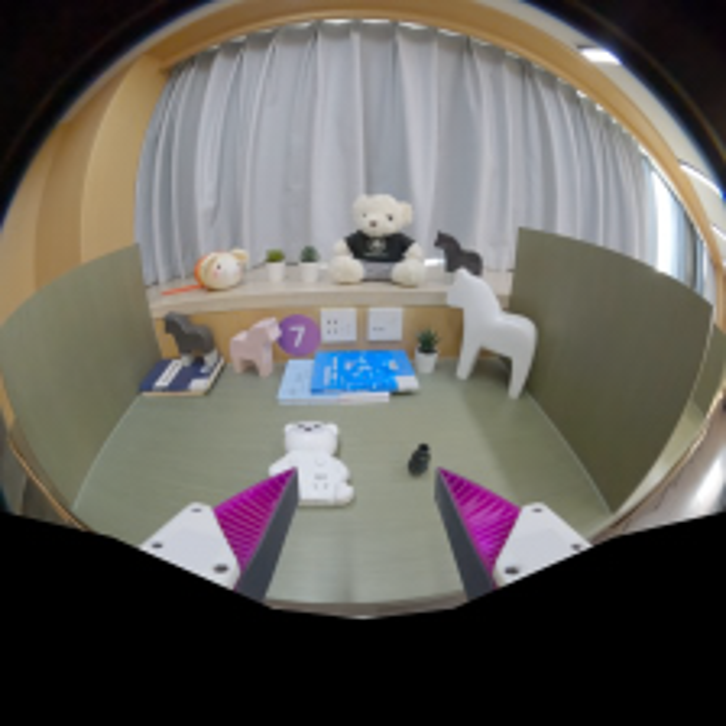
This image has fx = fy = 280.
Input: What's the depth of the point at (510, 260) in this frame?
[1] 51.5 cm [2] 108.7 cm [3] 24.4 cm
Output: [2]
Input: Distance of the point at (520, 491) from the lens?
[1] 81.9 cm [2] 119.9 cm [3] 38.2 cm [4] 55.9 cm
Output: [3]
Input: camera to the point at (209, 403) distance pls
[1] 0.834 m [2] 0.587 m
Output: [2]
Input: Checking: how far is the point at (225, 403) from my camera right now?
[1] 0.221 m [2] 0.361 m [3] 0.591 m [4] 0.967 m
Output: [3]
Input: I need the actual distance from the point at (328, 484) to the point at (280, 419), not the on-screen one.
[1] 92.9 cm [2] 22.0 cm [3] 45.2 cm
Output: [2]
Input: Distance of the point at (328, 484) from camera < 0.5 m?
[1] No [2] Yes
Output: [2]
